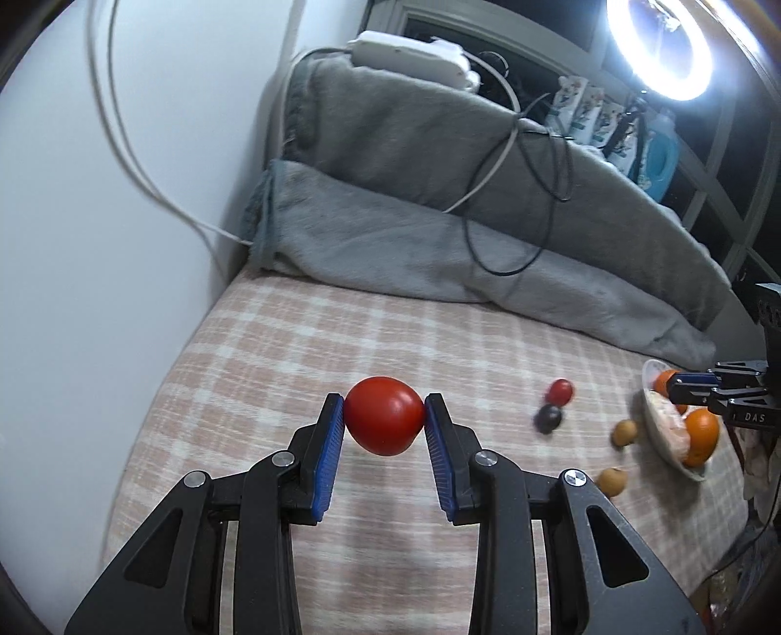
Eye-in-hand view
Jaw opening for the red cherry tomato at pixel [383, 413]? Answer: Looks like 3.1 centimeters.
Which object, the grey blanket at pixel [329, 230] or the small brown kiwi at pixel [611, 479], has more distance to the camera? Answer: The grey blanket, I'd say.
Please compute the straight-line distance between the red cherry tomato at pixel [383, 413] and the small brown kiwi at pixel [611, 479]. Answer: About 21.0 centimeters.
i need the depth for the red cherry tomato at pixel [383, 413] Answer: That's 10.8 centimeters.
